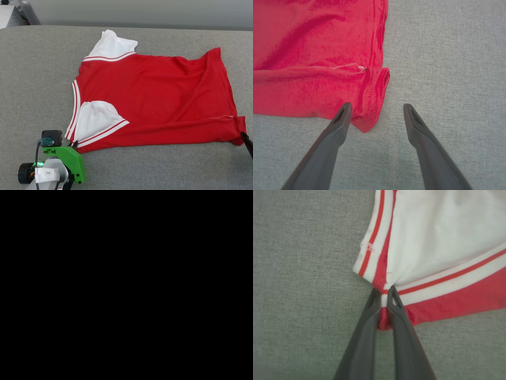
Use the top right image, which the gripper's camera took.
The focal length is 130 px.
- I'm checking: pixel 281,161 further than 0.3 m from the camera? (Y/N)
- N
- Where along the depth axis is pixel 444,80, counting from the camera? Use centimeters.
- Roughly 15.7 cm from the viewpoint.
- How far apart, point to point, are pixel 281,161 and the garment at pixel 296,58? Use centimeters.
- Close to 12.7 cm.
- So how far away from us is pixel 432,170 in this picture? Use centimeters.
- 6.2 cm from the camera.
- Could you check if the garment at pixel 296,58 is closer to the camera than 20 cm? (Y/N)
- Y
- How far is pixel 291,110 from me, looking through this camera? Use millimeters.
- Close to 142 mm.
